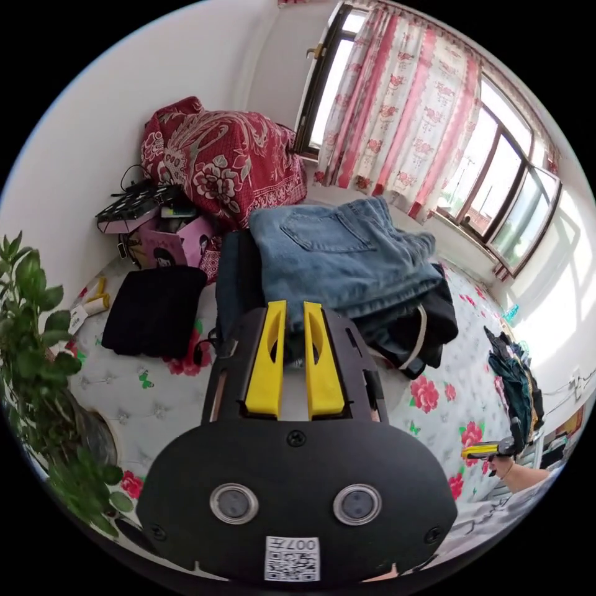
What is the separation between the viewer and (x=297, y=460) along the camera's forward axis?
0.040m

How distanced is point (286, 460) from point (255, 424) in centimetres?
1.6

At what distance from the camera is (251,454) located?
41mm

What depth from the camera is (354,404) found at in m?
0.061

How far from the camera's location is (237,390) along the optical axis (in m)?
0.065

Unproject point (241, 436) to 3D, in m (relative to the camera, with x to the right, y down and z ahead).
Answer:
(-0.019, 0.043, 0.046)

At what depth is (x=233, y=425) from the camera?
0.160ft

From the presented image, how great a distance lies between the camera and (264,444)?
44 mm

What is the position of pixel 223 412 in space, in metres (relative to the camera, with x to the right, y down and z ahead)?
(-0.030, 0.042, 0.057)

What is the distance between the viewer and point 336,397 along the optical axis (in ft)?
0.214

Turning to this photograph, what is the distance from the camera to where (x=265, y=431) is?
4.8 centimetres

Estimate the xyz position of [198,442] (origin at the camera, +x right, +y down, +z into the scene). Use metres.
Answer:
(-0.034, 0.046, 0.041)

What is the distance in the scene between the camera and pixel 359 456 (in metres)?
0.040
